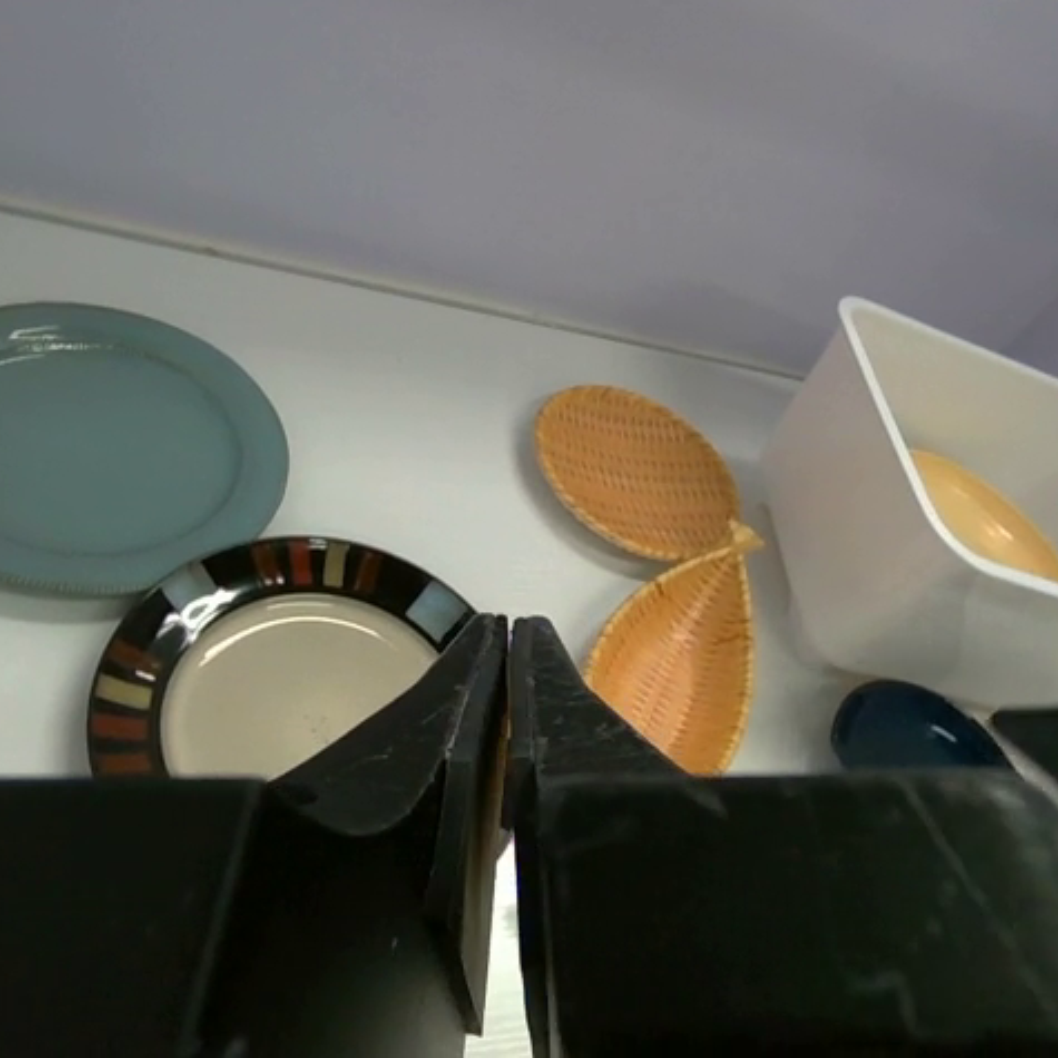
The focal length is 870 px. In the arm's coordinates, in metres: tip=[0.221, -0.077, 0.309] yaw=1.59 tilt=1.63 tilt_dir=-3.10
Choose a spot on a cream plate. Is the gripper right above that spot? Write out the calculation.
Cream plate: at (270, 682)
Spot straight below the gripper: (247, 1029)
Gap right in the picture ≈ -0.022 m (as if seen from straight overhead; perspective puts the point's pixel right of the landing spot)
Gap up in the picture ≈ 0.158 m
Picture right, in the arm's axes = (cos(yaw), sin(yaw)) = (cos(1.59), sin(1.59)) = (-0.019, 1.000)
Picture up, in the arm's axes = (-sin(yaw), cos(yaw)) = (-1.000, -0.019)
Move = gap right × picture right + gap up × picture up = -0.022 × (-0.019, 1.000) + 0.158 × (-1.000, -0.019) = (-0.158, -0.025) m
New position = tip + move = (0.221, -0.077) + (-0.158, -0.025) = (0.063, -0.102) m
Length of the move = √((-0.158)² + (-0.025)²) = 0.160 m
Lined up (within 0.02 m)? 0.160 ≥ 0.02, so no
